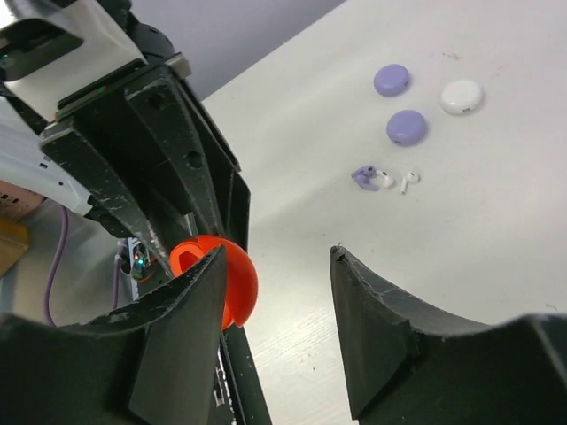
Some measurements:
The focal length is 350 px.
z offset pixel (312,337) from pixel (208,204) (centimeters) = 22
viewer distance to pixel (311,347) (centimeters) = 40
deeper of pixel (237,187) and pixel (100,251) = pixel (100,251)
